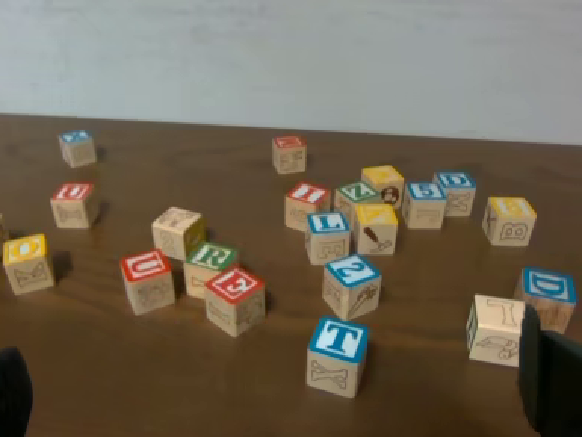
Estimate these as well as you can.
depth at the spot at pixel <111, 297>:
36 centimetres
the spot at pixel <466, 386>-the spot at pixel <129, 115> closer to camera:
The spot at pixel <466, 386>
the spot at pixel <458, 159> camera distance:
55 centimetres
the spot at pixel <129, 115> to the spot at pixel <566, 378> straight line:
64 centimetres
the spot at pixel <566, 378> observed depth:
9 centimetres
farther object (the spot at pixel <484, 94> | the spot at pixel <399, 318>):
The spot at pixel <484, 94>
